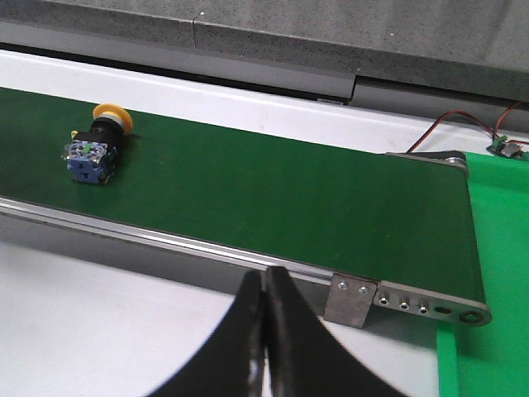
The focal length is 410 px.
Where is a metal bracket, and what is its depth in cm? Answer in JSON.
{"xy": [351, 294], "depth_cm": 31.7}
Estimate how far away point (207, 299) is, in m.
0.36
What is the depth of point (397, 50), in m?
0.51
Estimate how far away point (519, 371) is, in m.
0.33
